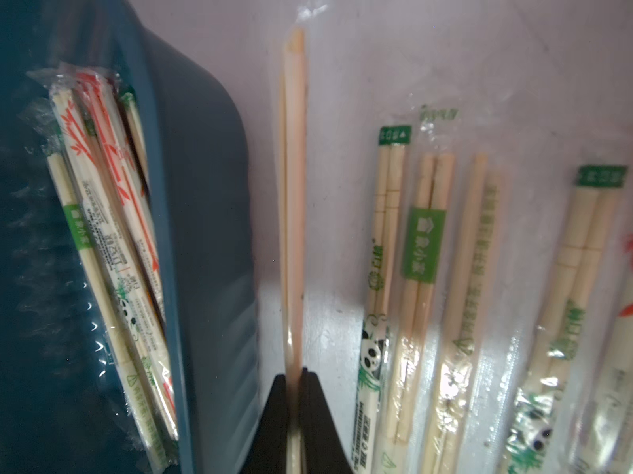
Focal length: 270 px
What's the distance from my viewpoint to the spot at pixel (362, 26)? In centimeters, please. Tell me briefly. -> Estimated at 10.3 centimeters.
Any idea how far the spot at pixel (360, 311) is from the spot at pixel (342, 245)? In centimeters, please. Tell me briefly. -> Around 2.9 centimeters.
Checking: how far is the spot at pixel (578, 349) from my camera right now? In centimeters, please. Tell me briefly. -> Roughly 9.9 centimeters from the viewpoint.
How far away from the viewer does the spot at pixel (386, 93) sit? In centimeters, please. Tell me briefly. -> Roughly 10.5 centimeters.
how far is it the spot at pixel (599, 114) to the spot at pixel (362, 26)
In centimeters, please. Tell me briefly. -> 8.2 centimeters or so.
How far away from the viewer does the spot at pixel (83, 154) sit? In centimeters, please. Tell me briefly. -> Depth: 13.4 centimeters.
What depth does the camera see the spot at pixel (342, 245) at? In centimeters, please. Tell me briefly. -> 11.9 centimeters from the camera.
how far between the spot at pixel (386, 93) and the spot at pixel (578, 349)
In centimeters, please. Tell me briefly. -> Close to 10.9 centimeters.
